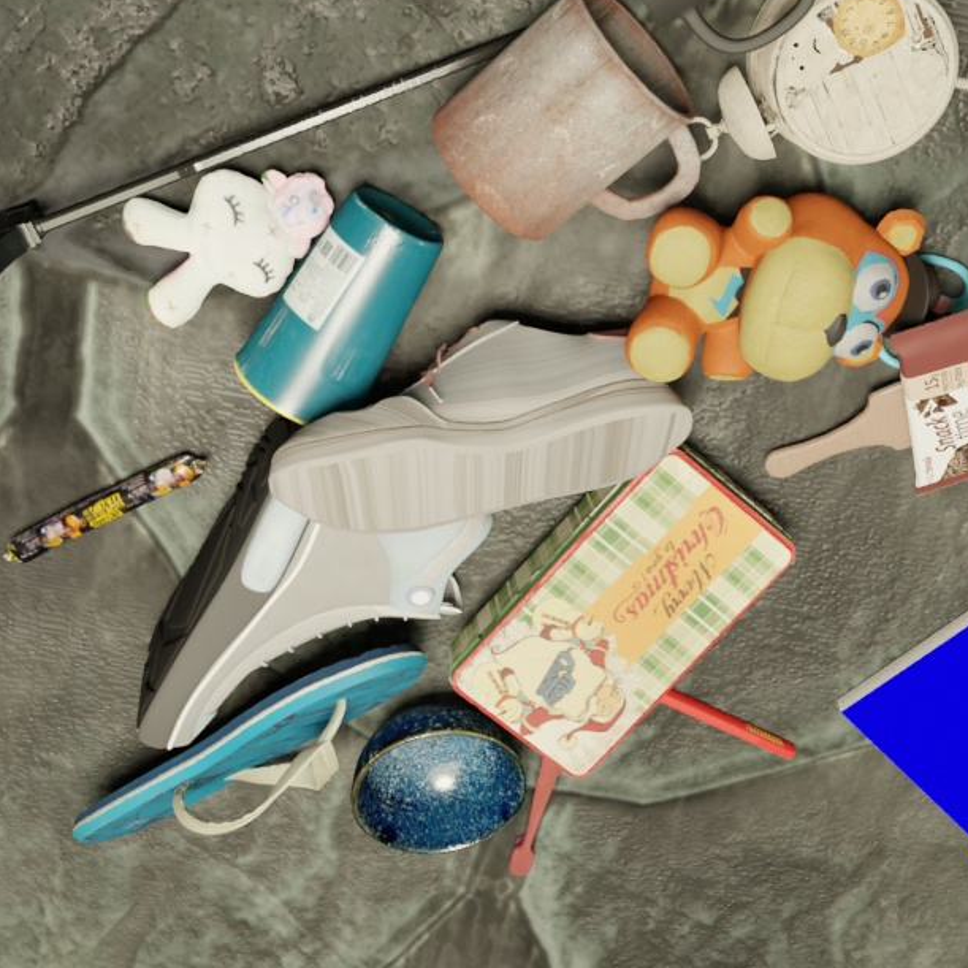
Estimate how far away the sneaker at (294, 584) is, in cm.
90.1
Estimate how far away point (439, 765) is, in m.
0.925
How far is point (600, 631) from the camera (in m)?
0.860
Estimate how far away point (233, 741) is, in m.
0.904
